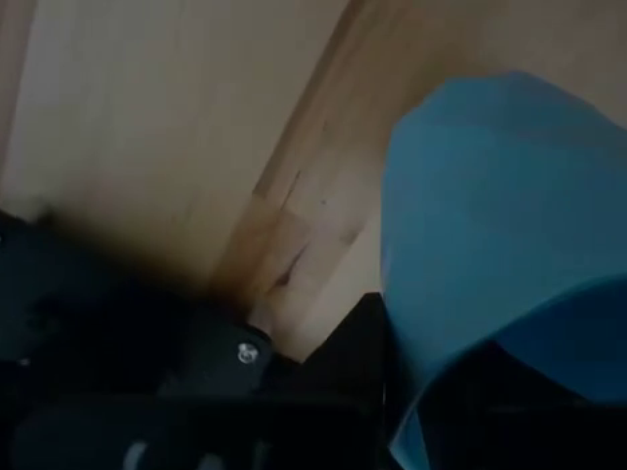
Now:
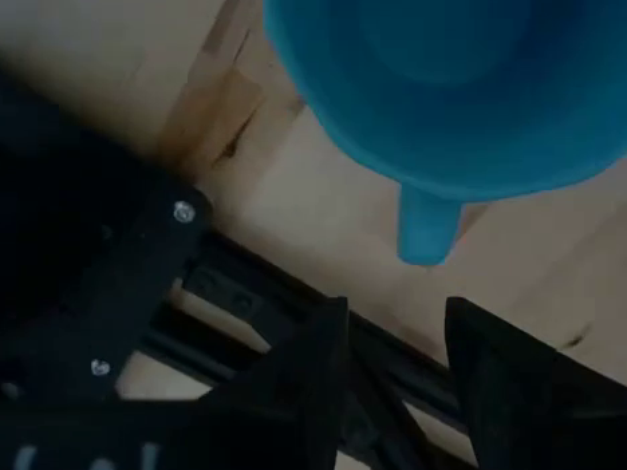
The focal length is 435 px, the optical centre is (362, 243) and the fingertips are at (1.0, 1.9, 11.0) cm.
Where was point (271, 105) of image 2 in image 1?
[322, 238]
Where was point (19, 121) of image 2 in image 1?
[83, 281]
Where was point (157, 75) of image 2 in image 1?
[209, 217]
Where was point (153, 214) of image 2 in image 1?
[216, 356]
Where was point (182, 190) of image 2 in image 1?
[244, 332]
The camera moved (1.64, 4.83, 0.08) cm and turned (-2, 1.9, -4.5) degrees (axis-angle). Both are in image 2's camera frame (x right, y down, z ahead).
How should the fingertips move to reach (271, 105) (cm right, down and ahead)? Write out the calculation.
Match in image 1: (322, 238)
Lens distortion: small
Without the rotation = (322, 238) rotated by (2, -1.9, 4.5) degrees = (308, 219)
Parallax in y = 219 - 105 = 114 px
Pixels from centre = 219 - 243 = -24 px
Depth = (focal length × move down - pixels from centre × move ahead) / parallax = (435 × 4.83 - (-24) × 0.08) / 114 = (2101.05 - (-1.92)) / 114 = 2102.97 / 114 = 18.4 cm
Right of the camera = (x - centre x) × depth / focal length = (271 - 362) × 18.4 / 435 = -3.8 cm
Down from the camera = (y - centre y) × depth / focal length = (105 - 243) × 18.4 / 435 = -5.8 cm
Offset = (right, down, depth) - fingertips = (-3.8, -5.8, 18.4) - (1.0, 1.9, 11.0) = (-4.8, -7.7, 7.4) cm
If I closed now, would that point be between the fingertips? no
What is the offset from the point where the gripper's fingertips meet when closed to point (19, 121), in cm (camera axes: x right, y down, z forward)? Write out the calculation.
Match in image 1: (83, 281)
Lens distortion: small
Without the rotation = (83, 281) rotated by (2, -1.9, 4.5) degrees = (61, 243)
Parallax in y = 243 - 121 = 122 px
Pixels from centre = 243 - 243 = 0 px
Depth = (focal length × move down - pixels from centre × move ahead) / parallax = (435 × 4.83 - 0 × 0.08) / 122 = (2101.05 - 0) / 122 = 2101.05 / 122 = 17.2 cm
Right of the camera ≈ -13.8 cm
Down from the camera ≈ -4.9 cm
Offset = (right, down, depth) - fingertips = (-13.8, -4.9, 17.2) - (1.0, 1.9, 11.0) = (-14.8, -6.8, 6.2) cm
If I closed now, would that point be between the fingertips? no
